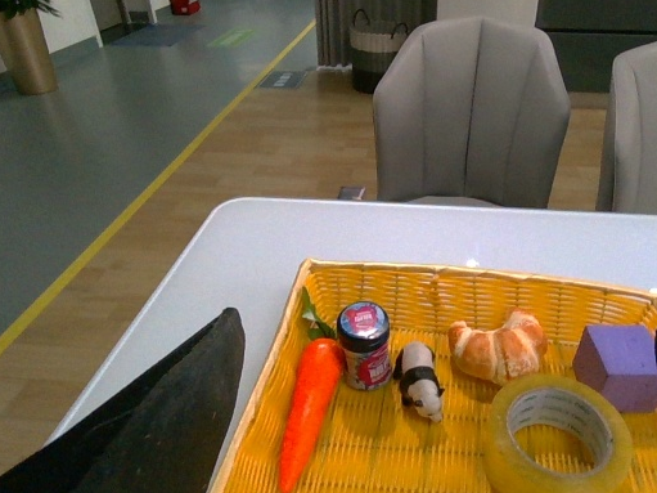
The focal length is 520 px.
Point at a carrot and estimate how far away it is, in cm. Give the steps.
Position in the image: (319, 370)
Edge pixels: (280, 488), (330, 339)
Apparent span = sqrt((330 - 280)^2 + (488 - 339)^2) = 157 px
Actual span: about 13.4 cm
Depth = focal length * actual span / apparent span = 520 * 13.4 / 157 = 44.4 cm
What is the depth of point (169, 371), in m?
0.079
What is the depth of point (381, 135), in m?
1.037
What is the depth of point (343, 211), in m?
0.819
